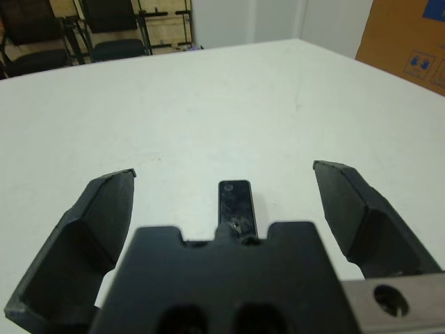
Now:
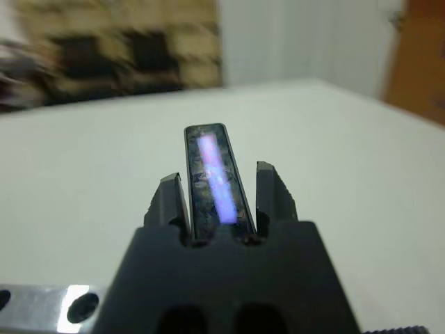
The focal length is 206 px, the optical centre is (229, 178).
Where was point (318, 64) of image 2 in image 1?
[297, 20]
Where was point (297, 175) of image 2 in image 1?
[287, 149]
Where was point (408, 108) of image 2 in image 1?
[386, 69]
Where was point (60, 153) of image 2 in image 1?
[7, 137]
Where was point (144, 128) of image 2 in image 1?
[106, 99]
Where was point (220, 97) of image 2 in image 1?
[193, 59]
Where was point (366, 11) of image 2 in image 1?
out of view
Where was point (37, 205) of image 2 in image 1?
out of view
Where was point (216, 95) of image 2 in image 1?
[189, 56]
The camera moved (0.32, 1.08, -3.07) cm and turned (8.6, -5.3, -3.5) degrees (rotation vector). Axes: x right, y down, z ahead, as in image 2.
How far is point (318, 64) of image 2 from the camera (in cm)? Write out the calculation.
In image 1: (297, 20)
Lens distortion: small
With the camera's turn undone = (297, 20) rotated by (-8.6, 5.3, 3.5) degrees = (319, 64)
Disparity in x = 319 - 318 = 1 px, too small to triangulate
Depth by eye: about 252.4 cm
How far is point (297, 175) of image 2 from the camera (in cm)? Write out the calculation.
In image 1: (287, 149)
Lens distortion: small
With the camera's turn undone = (287, 149) rotated by (-8.6, 5.3, 3.5) degrees = (308, 184)
Disparity in x = 308 - 297 = 11 px
Pixels from centre = 308 - 229 = 79 px
Depth = (focal length * move right - pixels from centre * move ahead) / disparity = (206 * 0.32 - 79 * (-3.07)) / 11 = (65.92 - (-242.53)) / 11 = 308.45 / 11 = 28.0 cm
